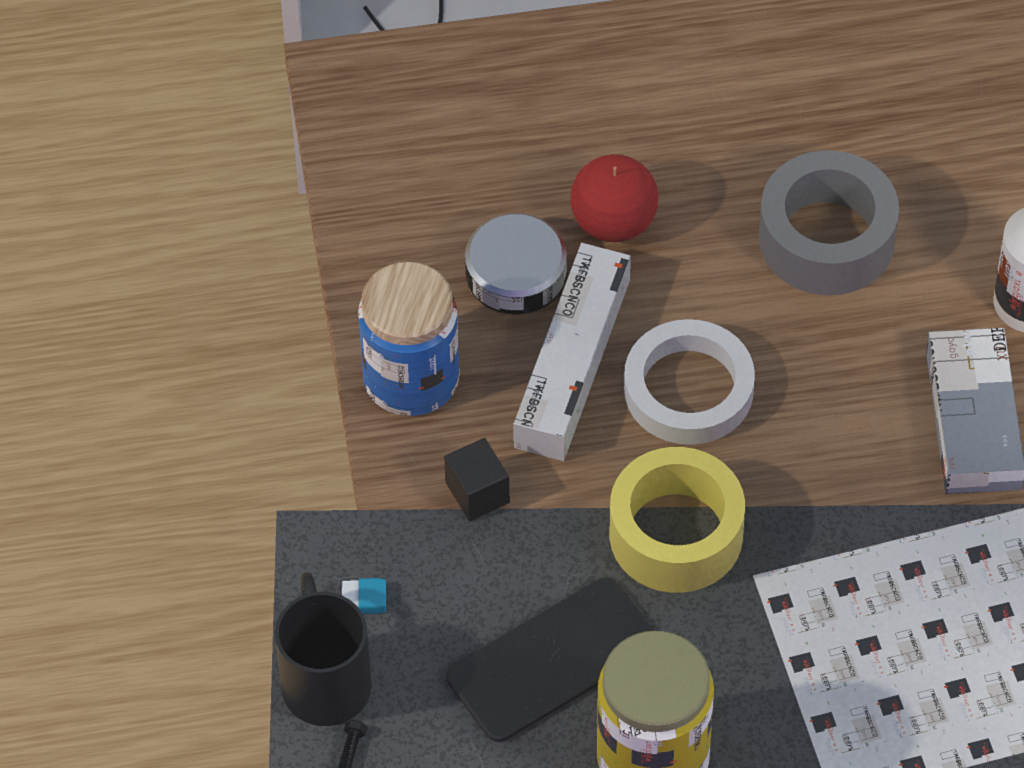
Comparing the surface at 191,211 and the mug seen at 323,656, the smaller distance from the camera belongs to the mug seen at 323,656.
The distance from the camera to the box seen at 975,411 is 337 cm.
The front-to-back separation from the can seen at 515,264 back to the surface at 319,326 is 104 cm.
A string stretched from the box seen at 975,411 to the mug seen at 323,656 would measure 57 cm.
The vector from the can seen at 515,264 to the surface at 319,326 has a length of 106 cm.
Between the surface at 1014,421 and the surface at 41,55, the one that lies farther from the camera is the surface at 41,55.
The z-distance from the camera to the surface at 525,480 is 338 cm.
